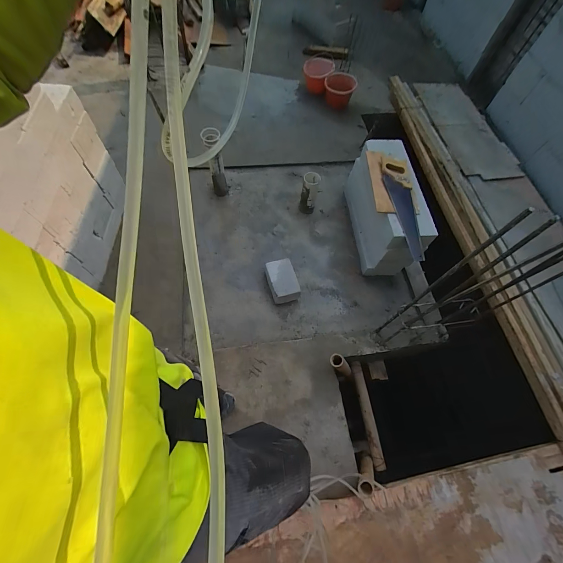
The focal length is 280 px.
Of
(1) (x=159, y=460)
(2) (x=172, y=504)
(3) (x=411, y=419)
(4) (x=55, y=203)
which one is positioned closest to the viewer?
(1) (x=159, y=460)

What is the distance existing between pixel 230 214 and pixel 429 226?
112.6 cm

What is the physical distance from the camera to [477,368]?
1625mm

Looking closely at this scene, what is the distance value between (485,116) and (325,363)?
7.591 ft

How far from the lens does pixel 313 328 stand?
1432mm

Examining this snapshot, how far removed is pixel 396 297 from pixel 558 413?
82.8cm

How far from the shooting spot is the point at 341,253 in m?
1.641

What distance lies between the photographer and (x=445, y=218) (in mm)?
1864

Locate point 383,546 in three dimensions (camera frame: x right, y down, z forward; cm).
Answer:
(35.1, 91.5, 97.6)

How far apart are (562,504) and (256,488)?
1.407 metres

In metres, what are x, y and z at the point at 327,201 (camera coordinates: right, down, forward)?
(0.286, -0.501, 1.771)

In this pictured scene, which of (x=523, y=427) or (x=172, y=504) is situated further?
(x=523, y=427)

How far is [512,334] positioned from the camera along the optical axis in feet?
4.679

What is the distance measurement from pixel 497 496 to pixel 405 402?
697 millimetres

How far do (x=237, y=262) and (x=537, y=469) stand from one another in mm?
1625

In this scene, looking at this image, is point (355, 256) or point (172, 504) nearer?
point (172, 504)

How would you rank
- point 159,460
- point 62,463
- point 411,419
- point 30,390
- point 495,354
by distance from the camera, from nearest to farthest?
point 30,390, point 62,463, point 159,460, point 495,354, point 411,419

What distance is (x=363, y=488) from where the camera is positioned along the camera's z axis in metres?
1.015

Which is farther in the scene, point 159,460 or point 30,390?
point 159,460

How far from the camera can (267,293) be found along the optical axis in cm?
151.4

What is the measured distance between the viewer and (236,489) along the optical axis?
0.460 metres

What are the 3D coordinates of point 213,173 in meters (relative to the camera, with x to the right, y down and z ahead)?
(-0.408, -0.648, 1.705)

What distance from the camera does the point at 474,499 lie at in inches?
42.63
